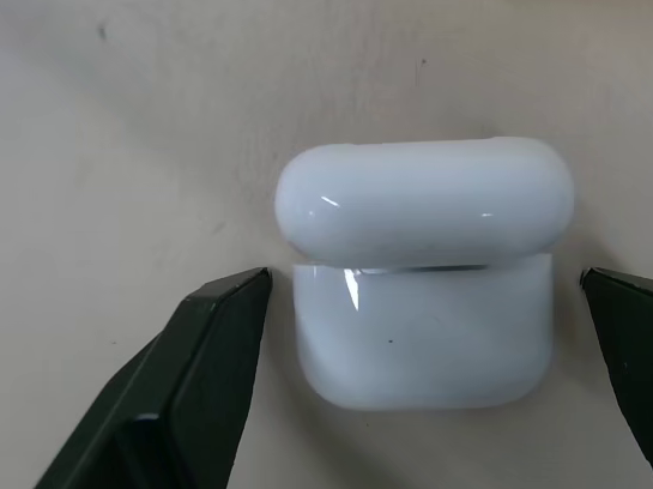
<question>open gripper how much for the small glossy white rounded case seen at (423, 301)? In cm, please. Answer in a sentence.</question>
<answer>The small glossy white rounded case seen at (423, 301) is approximately 4.9 cm in width.</answer>
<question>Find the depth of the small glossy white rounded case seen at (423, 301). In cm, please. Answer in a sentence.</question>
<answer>In camera coordinates, the small glossy white rounded case seen at (423, 301) has a depth of 8.3 cm.</answer>
